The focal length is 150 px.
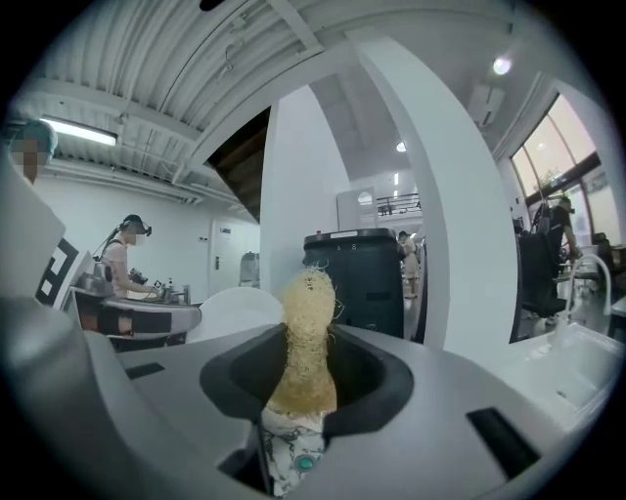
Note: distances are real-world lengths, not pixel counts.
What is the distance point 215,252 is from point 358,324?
3.398m

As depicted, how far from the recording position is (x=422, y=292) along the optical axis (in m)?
0.811

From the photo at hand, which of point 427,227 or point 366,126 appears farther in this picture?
point 366,126

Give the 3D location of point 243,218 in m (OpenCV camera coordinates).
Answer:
(-1.775, -0.918, 3.740)

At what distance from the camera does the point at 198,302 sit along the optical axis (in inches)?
102.22

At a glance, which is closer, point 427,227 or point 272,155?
point 427,227

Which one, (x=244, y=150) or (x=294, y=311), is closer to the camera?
(x=294, y=311)

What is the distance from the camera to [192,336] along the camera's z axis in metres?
0.126

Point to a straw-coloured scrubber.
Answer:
[305, 341]

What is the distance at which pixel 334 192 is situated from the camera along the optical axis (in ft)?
6.593

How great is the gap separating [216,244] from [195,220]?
730 mm

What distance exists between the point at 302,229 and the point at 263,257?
43.8 cm

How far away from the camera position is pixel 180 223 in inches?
94.39

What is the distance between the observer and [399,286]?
64.6cm

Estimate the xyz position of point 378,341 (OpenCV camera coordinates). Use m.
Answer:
(0.039, 0.050, 0.071)

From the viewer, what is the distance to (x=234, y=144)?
159.0 centimetres

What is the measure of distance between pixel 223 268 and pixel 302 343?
3699 millimetres

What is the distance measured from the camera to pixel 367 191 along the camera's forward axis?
183.8 cm
